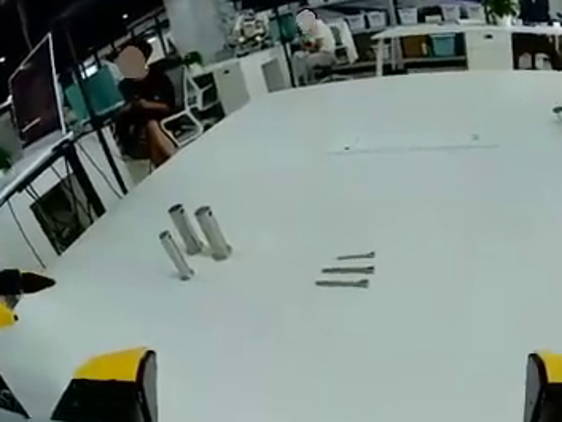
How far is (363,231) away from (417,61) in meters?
4.724

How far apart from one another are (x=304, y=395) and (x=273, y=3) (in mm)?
4142

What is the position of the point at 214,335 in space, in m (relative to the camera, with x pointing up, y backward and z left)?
(-0.117, -0.300, 0.065)

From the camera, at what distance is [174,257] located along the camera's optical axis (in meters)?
0.382

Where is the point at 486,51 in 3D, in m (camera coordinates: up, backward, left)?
(1.300, -2.124, -1.610)

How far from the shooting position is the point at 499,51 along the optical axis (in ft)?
6.758

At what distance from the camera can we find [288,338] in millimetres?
275

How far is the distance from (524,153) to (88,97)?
1.969 metres

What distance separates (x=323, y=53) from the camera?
4050 mm

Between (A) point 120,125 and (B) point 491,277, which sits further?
(A) point 120,125

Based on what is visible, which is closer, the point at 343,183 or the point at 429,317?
the point at 429,317

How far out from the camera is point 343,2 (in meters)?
4.426

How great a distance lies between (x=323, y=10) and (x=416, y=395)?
554.4 centimetres

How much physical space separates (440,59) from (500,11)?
6.035 feet

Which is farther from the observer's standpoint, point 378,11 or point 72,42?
point 378,11

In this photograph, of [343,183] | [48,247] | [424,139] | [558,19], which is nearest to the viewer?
[343,183]

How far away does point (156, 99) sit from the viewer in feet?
7.490

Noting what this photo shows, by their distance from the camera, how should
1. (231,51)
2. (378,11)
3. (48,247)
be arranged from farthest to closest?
(231,51) > (378,11) > (48,247)

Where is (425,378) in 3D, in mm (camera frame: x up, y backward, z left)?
(-120, -203, -100)

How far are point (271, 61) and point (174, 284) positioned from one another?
3943 millimetres

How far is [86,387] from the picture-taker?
101 millimetres

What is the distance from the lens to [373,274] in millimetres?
309

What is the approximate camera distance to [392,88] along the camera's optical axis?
863mm
